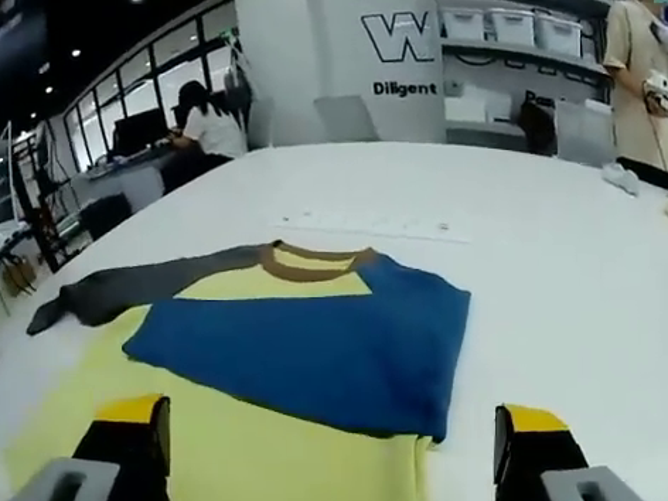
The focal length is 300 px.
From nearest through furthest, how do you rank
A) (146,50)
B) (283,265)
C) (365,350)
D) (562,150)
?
(365,350) < (283,265) < (562,150) < (146,50)

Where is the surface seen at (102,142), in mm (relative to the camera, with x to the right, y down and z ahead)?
(-4194, -2084, 3993)

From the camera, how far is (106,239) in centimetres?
52.5

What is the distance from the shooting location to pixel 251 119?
206.7 cm

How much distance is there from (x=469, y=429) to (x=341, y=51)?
2688 millimetres

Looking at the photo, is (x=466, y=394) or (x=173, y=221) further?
(x=173, y=221)

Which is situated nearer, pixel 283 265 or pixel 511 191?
pixel 283 265

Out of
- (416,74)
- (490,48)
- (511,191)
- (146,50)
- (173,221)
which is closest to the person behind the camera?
(511,191)

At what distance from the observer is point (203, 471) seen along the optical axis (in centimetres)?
13.8

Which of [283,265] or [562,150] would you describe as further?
[562,150]

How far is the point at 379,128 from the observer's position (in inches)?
94.73

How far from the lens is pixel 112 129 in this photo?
3823mm

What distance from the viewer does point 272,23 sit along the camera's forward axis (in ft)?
6.31

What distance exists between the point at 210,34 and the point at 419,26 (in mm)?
2496

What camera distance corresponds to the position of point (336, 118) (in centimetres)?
183.1

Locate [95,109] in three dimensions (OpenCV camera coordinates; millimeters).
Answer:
(-4312, -2698, 3708)

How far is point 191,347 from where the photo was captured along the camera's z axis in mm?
231

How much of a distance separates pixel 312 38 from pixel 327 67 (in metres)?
0.30

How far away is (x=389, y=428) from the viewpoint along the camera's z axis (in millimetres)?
156

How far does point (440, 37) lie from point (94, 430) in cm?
204.3

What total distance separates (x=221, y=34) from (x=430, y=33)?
241.6 cm

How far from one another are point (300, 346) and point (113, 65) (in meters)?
5.57

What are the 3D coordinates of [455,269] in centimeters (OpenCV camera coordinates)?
(12.8, 1.9, 29.7)
